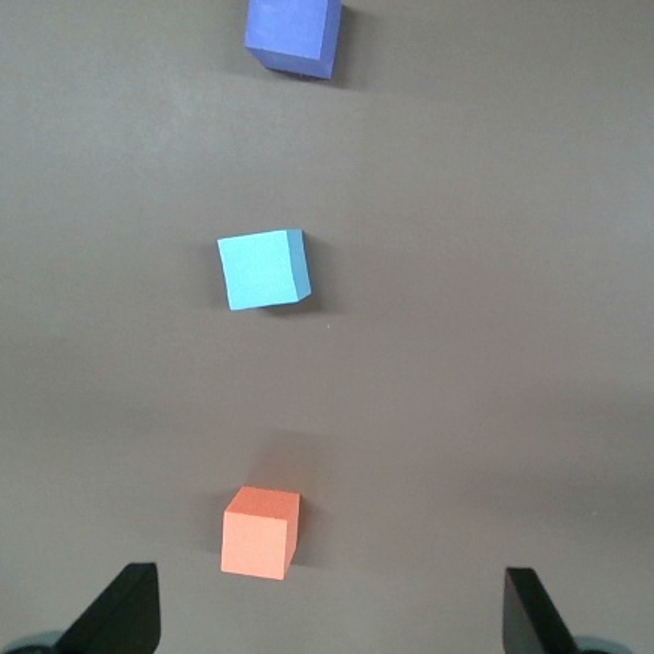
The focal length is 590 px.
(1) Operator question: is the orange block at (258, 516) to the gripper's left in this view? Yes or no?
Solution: yes
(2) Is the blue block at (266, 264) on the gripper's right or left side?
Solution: Left!
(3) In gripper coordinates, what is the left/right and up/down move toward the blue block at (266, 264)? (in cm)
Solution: It's 7 cm left and 11 cm up.
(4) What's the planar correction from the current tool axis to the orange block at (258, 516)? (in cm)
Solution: It's 9 cm left and 12 cm down.
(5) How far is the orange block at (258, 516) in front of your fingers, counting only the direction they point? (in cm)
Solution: Close to 37 cm.
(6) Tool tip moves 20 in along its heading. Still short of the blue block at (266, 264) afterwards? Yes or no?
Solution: no
